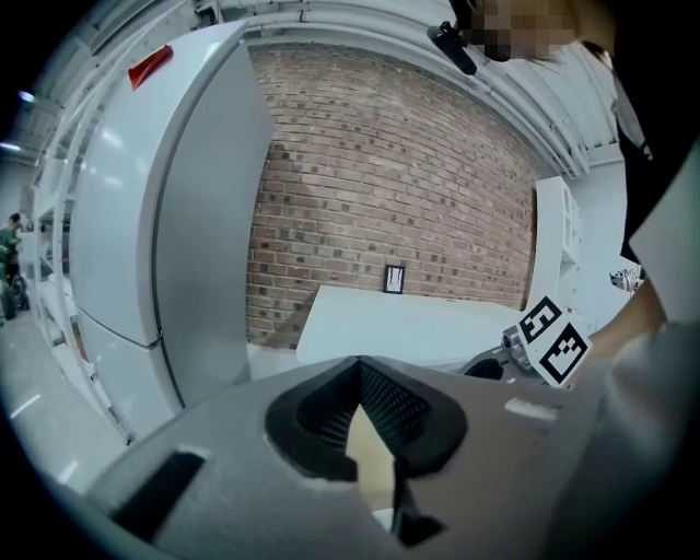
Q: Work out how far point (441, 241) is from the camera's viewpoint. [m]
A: approximately 0.89 m
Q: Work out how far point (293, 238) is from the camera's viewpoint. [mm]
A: approximately 771 mm
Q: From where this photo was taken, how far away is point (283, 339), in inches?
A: approximately 33 in
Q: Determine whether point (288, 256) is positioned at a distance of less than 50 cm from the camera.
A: no
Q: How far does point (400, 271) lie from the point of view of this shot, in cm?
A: approximately 86 cm
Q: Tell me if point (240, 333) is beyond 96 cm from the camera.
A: no
